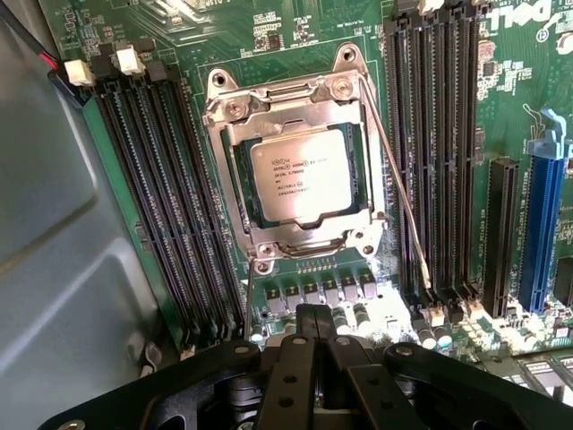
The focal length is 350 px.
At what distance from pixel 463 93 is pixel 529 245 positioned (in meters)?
0.091

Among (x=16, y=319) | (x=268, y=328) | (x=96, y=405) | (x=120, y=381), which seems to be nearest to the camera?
(x=96, y=405)

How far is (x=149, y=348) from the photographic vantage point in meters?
0.183

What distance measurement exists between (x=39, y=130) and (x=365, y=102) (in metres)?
0.131

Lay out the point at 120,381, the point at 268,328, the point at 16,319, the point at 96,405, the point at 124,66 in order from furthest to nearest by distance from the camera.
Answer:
the point at 268,328
the point at 120,381
the point at 124,66
the point at 16,319
the point at 96,405

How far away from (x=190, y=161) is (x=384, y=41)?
98mm

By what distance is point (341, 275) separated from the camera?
192 millimetres

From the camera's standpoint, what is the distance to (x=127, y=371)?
16.3 centimetres

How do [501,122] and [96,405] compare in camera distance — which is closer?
[96,405]

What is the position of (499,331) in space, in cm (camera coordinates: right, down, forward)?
(12.9, 6.8, 21.1)

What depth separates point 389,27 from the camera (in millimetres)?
138

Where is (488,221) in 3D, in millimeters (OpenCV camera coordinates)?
(105, 1, 182)

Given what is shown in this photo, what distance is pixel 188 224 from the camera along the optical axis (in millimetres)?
173

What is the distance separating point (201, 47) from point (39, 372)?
0.132 metres

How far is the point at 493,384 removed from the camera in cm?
8.4

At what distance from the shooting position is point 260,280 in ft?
0.629

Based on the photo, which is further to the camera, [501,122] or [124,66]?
[501,122]

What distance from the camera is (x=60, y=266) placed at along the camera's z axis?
12.9 centimetres

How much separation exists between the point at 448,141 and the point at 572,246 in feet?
0.331

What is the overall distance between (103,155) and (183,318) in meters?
0.096

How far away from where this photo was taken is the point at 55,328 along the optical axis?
0.121m

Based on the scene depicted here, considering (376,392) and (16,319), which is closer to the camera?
(376,392)

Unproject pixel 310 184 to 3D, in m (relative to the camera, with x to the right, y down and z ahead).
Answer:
(0.011, -0.016, 0.162)
